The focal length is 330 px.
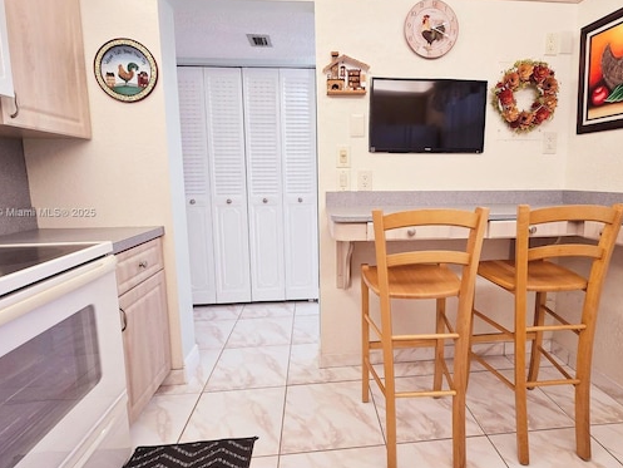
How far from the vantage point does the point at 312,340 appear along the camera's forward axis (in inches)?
97.6

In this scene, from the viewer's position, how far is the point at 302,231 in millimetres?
3068

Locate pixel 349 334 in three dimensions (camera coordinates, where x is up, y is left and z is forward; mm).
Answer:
(-619, -243, 2104)

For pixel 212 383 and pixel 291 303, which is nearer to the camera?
pixel 212 383

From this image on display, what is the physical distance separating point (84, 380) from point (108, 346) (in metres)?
0.13

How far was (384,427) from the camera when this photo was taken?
5.26 feet

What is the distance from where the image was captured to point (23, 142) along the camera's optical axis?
1.82m

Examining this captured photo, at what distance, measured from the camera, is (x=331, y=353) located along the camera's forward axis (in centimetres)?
212

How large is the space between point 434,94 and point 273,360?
193 cm

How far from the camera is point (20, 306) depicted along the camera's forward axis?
2.92ft

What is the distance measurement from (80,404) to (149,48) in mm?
1618

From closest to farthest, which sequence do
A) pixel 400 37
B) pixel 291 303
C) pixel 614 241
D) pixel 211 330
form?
1. pixel 614 241
2. pixel 400 37
3. pixel 211 330
4. pixel 291 303

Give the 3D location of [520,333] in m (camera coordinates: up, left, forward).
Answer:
(-0.39, -0.84, 1.30)

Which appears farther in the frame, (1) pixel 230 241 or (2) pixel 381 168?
(1) pixel 230 241

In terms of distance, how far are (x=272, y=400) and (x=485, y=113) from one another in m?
2.03

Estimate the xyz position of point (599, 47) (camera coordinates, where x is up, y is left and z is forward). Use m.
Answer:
(1.02, -1.58, 1.64)

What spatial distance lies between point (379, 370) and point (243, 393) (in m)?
0.79

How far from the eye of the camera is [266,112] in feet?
9.30

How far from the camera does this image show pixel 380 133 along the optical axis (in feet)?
6.19

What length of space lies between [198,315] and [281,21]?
94.9 inches

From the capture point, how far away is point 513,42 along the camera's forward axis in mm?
1820

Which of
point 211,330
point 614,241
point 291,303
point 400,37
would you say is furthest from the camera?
point 291,303

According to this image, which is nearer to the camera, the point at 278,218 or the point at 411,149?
the point at 411,149
